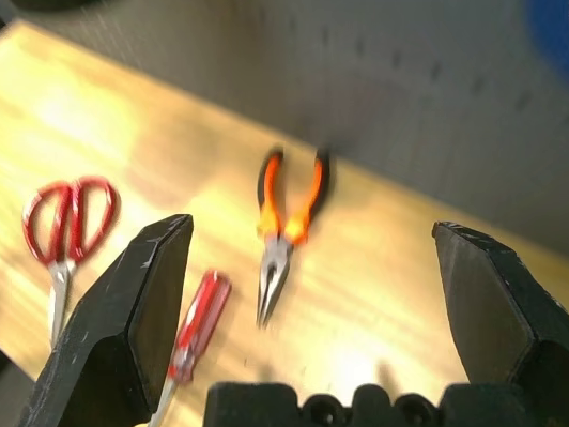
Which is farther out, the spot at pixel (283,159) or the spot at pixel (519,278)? the spot at pixel (283,159)
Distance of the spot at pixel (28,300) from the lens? 362 millimeters
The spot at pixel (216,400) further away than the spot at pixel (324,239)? no
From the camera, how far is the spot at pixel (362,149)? 346 millimeters
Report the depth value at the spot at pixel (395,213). 345 millimeters
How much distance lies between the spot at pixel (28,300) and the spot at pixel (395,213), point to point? 321 millimeters
